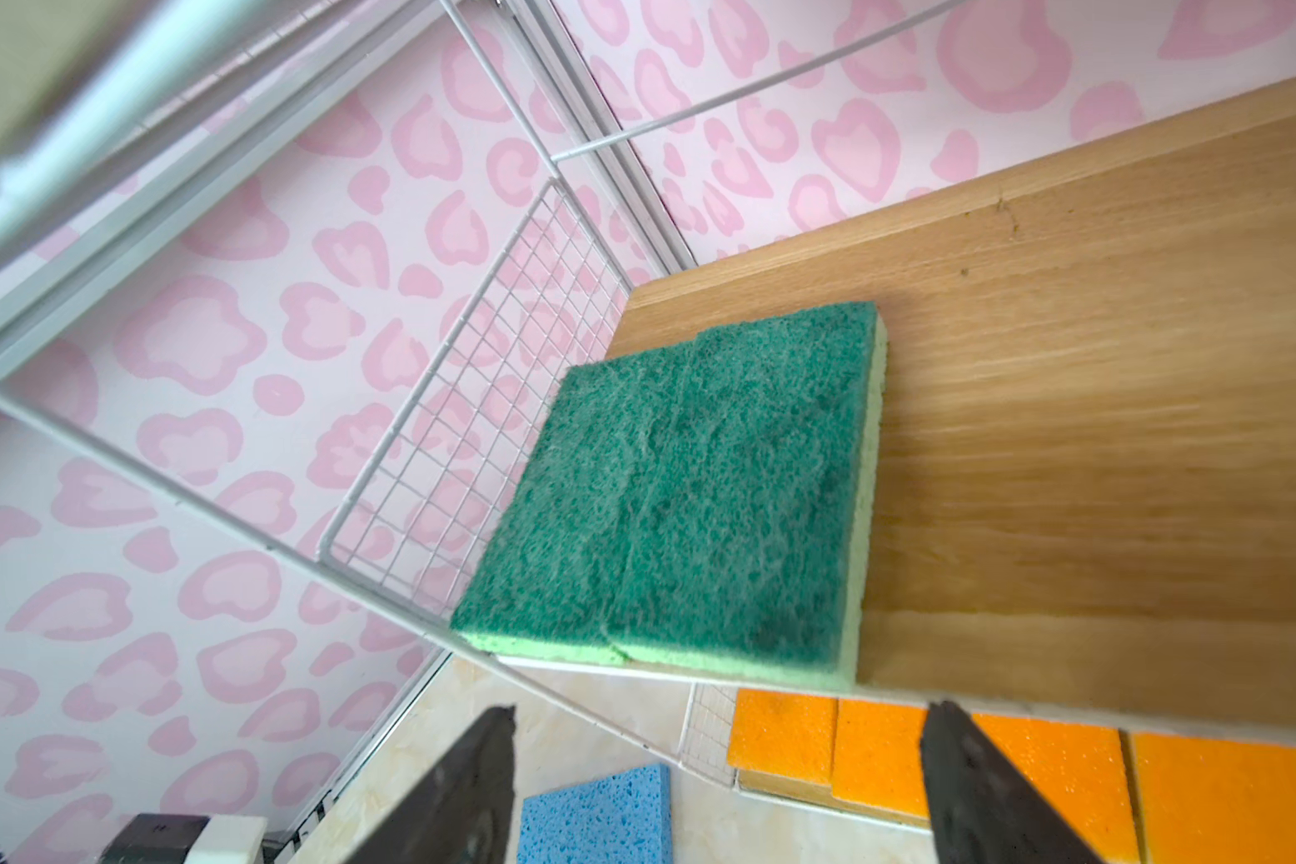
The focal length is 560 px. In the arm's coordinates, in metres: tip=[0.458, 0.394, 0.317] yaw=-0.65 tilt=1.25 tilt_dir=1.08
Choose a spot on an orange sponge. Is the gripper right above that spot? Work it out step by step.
Orange sponge: at (1244, 828)
Going straight down, the gripper lands at: (814, 800)
Error right in the image ≈ 0.125 m
Error up in the image ≈ 0.014 m, ignoring height (the point only appears below the landing spot because of the viewpoint)
Image right, in the arm's axes = (cos(yaw), sin(yaw)) = (cos(-0.65), sin(-0.65)) = (0.796, -0.605)
Image up, in the arm's axes = (-sin(yaw), cos(yaw)) = (0.605, 0.796)
Move = error right × image right + error up × image up = 0.125 × (0.796, -0.605) + 0.014 × (0.605, 0.796) = (0.108, -0.064) m
New position = tip + move = (0.458, 0.394) + (0.108, -0.064) = (0.566, 0.330) m
Distance to move = √(0.108² + (-0.064)²) = 0.126 m
Lined up (within 0.02 m)? 0.126 ≥ 0.02, so no
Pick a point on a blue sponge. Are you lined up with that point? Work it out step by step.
Blue sponge: at (595, 863)
Going straight down, the gripper lands at: (814, 800)
Error right in the image ≈ -0.231 m
Error up in the image ≈ 0.025 m, ignoring height (the point only appears below the landing spot because of the viewpoint)
Image right, in the arm's axes = (cos(yaw), sin(yaw)) = (cos(-0.65), sin(-0.65)) = (0.796, -0.605)
Image up, in the arm's axes = (-sin(yaw), cos(yaw)) = (0.605, 0.796)
Move = error right × image right + error up × image up = -0.231 × (0.796, -0.605) + 0.025 × (0.605, 0.796) = (-0.169, 0.160) m
New position = tip + move = (0.458, 0.394) + (-0.169, 0.160) = (0.289, 0.554) m
Distance to move = √((-0.169)² + 0.160²) = 0.233 m
Lined up (within 0.02 m)? 0.233 ≥ 0.02, so no
